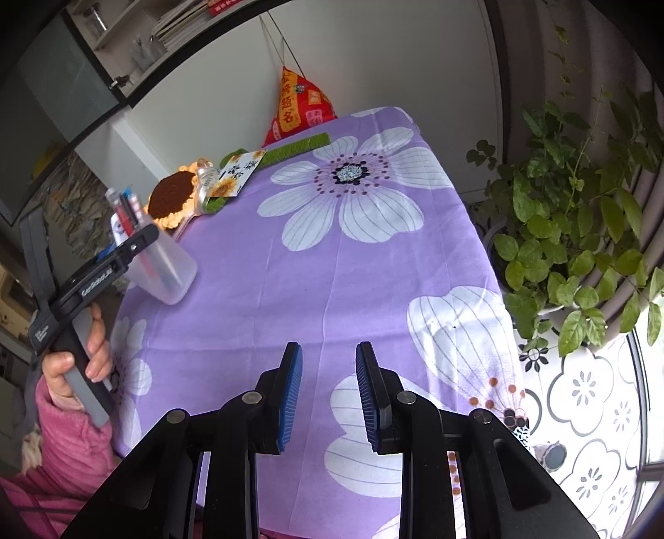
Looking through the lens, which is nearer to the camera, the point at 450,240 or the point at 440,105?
the point at 450,240

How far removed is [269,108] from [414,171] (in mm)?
528

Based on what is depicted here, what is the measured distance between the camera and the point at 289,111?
46.5cm

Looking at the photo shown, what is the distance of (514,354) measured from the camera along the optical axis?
0.135 m

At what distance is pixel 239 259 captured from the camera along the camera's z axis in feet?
0.973

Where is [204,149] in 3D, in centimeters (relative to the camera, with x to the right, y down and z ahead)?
(-39.1, -42.1, 65.1)

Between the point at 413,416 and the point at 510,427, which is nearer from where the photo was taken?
the point at 413,416

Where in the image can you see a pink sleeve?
(62, 448)

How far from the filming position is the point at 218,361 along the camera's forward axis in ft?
0.743

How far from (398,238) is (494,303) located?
104 mm

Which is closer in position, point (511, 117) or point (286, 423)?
point (286, 423)

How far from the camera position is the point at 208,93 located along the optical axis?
496mm

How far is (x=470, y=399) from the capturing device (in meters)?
0.133

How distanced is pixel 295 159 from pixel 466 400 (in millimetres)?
404

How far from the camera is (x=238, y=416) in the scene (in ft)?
0.223

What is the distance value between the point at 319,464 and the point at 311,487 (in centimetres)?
2.0

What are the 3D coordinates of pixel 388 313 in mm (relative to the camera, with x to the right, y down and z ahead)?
(44, 22, 189)

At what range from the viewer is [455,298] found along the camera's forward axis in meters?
0.174
